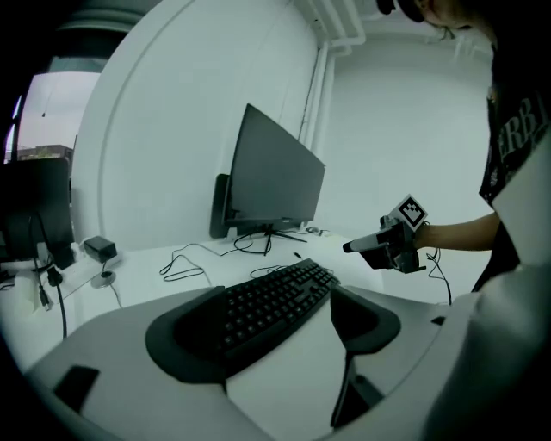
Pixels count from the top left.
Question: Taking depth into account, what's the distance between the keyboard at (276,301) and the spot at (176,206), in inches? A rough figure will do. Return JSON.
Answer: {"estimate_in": 17}

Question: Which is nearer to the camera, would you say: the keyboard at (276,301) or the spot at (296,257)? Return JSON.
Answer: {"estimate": "keyboard at (276,301)"}

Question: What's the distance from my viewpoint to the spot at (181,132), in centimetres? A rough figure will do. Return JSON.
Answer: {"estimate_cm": 35}

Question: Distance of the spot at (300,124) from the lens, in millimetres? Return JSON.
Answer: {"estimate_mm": 866}

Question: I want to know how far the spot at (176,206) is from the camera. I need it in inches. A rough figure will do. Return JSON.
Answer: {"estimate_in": 15}

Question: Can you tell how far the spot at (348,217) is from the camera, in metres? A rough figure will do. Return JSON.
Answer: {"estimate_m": 1.06}

